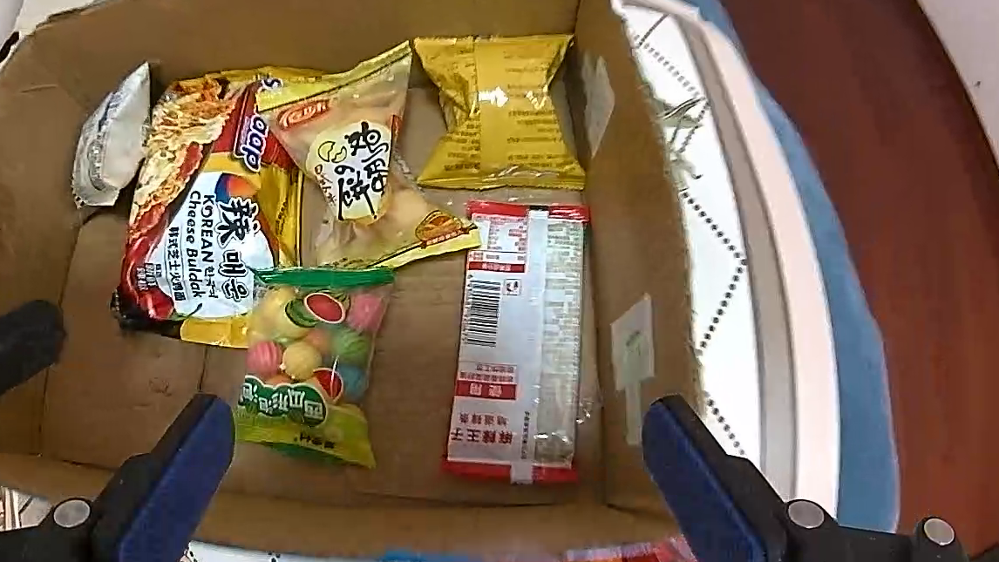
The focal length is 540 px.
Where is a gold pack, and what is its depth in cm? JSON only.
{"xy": [501, 111], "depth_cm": 25.0}
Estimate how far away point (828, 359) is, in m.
0.206
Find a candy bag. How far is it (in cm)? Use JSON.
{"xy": [314, 364], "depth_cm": 22.7}
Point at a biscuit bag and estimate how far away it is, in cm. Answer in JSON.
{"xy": [353, 164], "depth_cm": 24.4}
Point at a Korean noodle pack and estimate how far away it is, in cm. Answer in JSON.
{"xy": [205, 207], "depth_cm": 25.5}
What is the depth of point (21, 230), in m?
0.254
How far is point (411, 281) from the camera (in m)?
0.259
